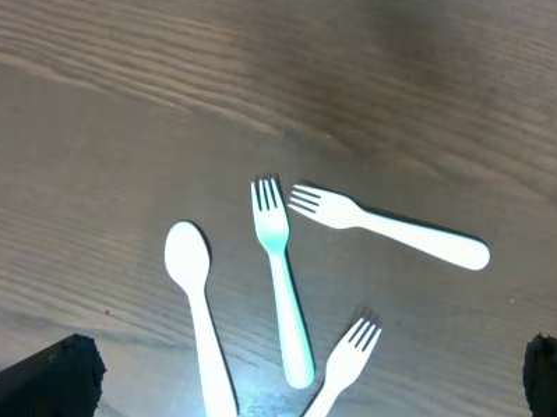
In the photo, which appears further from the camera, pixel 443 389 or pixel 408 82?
pixel 408 82

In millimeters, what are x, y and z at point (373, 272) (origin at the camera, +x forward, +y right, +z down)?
(352, 75, 50)

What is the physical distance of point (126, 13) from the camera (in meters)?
0.395

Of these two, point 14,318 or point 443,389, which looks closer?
point 443,389

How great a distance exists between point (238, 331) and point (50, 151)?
0.213 metres

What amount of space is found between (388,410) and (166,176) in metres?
0.252

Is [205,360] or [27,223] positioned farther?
[27,223]

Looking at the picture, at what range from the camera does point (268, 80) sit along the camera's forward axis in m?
0.377

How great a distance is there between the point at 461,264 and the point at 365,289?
78 mm

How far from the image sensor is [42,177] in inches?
15.03

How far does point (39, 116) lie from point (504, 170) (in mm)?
385

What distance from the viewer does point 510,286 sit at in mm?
342

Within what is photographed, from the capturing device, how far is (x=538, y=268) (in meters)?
0.342

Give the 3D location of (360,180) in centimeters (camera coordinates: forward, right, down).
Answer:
(36.1, 6.7, -2.2)

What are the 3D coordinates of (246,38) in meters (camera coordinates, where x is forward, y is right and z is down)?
(0.384, -0.027, -0.144)

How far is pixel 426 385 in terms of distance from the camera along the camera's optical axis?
0.339 metres

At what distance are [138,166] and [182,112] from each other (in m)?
0.057

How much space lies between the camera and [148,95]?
15.10 inches

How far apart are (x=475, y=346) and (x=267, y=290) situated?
0.166m

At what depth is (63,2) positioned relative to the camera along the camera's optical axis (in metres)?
0.401

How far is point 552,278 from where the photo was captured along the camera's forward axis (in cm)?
34.0
